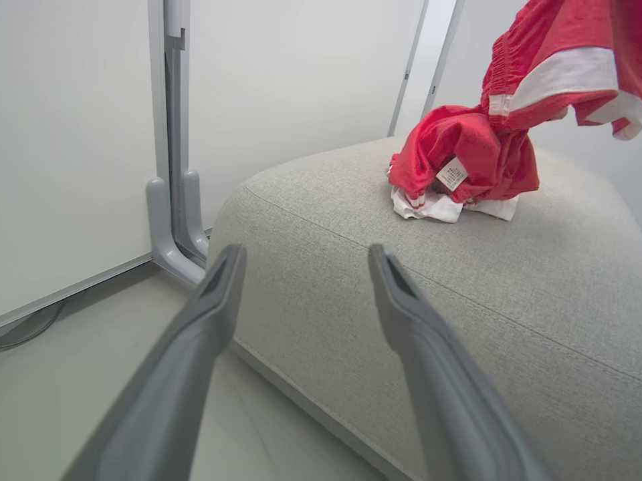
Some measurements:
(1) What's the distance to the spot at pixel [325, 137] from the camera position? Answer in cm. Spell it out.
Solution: one hundred five centimetres
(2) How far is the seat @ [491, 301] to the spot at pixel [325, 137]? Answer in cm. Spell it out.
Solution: eighty-seven centimetres
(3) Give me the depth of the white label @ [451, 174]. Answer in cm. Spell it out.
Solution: thirty-five centimetres
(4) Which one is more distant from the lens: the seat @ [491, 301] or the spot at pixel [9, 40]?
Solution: the spot at pixel [9, 40]
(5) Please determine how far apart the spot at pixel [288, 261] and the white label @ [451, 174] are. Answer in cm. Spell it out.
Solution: twenty centimetres
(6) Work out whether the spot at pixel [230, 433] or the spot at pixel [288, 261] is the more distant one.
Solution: the spot at pixel [230, 433]
